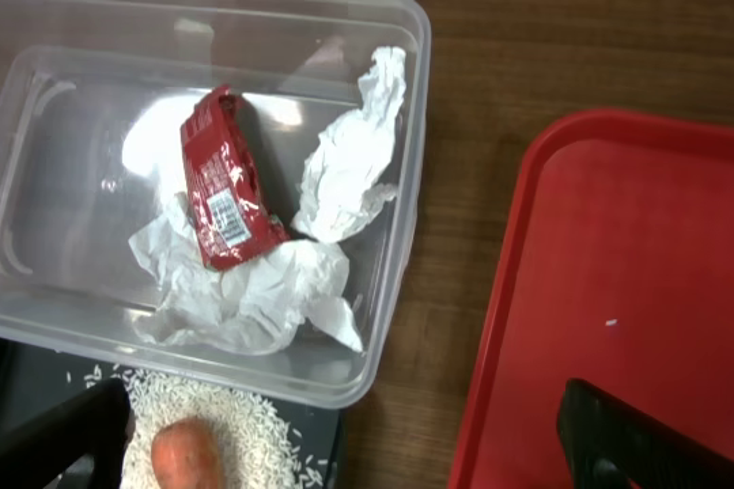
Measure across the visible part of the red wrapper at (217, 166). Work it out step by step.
Real size ≈ 10.4 cm
Edge pixels: (197, 105), (249, 259)
Size in the image = √((249 − 197)² + (259 − 105)²) = 163 px
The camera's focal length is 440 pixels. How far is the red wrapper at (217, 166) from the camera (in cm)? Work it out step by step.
Depth = focal length × real size ÷ size in the image = 440 × 10.4 ÷ 163 = 28.1 cm
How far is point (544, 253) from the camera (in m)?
0.272
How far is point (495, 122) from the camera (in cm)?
29.0
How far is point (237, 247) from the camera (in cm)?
26.6
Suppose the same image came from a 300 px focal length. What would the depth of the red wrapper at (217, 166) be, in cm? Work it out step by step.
Depth = focal length × real size ÷ size in the image = 300 × 10.4 ÷ 163 = 19.1 cm
